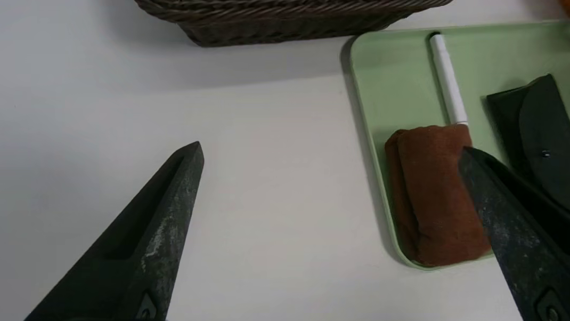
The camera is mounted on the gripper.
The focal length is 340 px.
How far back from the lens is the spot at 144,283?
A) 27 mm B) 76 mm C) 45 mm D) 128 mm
B)
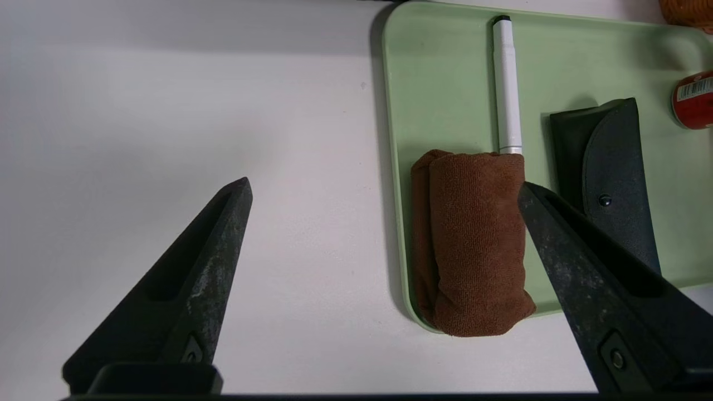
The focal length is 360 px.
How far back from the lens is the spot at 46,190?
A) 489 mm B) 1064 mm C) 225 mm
C)
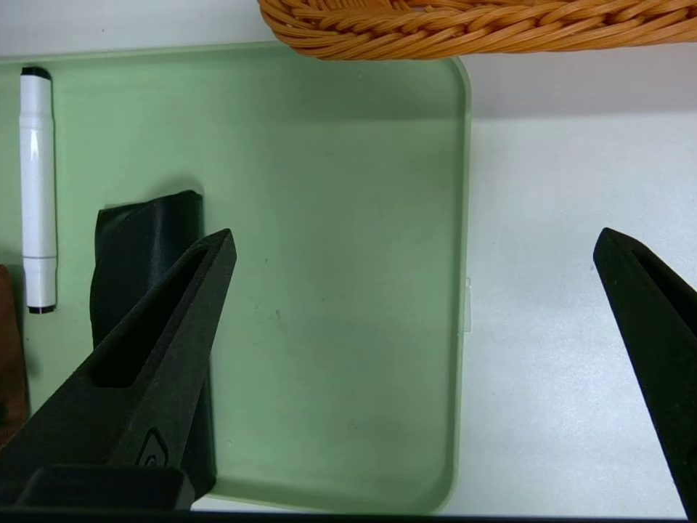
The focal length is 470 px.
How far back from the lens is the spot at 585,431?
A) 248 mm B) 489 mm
A)
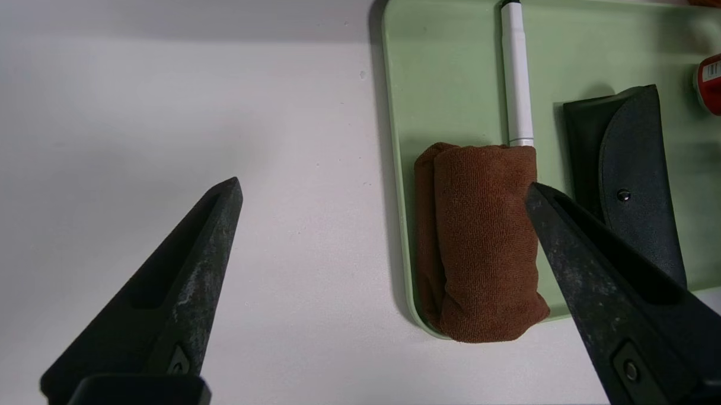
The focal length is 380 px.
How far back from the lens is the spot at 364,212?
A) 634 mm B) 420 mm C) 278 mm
C)
